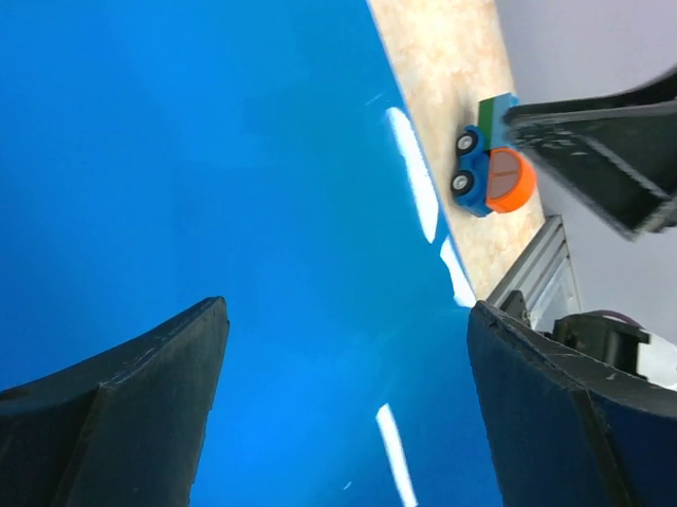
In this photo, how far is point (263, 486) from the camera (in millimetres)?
304

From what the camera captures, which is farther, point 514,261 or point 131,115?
point 514,261

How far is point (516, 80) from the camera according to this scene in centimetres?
68.0

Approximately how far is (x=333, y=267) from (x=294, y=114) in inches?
4.67

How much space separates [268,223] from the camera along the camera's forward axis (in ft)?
1.035

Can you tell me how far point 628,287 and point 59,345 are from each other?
78.7 centimetres

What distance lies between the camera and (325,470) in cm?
33.9

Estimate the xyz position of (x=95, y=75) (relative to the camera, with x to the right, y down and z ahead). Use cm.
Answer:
(-12.9, -9.5, 24.2)

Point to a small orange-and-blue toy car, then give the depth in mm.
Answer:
[490, 174], 485 mm

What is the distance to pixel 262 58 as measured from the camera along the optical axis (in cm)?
31.8

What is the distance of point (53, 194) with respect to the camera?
22.6 cm

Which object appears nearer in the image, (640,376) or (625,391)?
(625,391)

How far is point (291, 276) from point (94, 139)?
5.89 inches

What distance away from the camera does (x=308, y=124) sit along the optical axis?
13.56 inches

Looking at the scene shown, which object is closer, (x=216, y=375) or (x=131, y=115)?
(x=216, y=375)

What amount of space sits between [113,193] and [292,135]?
0.135 metres

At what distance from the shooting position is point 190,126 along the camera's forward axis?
27.9 cm

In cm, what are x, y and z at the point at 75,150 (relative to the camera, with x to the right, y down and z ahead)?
(-13.5, -5.3, 23.4)
